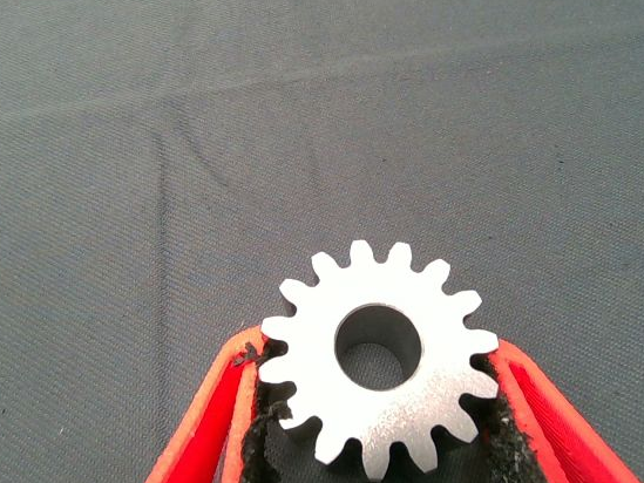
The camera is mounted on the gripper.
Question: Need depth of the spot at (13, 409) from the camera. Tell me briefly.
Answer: Roughly 4.1 inches from the viewpoint.

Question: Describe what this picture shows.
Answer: A silver toothed gear with a round hole in its middle sits between two red gripper fingers above a dark grey cloth.

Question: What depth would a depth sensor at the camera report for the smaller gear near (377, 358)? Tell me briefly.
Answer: The smaller gear near (377, 358) sits about 3.9 inches away.

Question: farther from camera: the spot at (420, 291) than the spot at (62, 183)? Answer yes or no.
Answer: no

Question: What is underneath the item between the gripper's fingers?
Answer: A dark grey cloth is under it.

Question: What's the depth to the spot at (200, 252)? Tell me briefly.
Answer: Close to 4.8 inches.

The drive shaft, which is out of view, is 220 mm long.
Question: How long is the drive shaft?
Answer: 220 mm

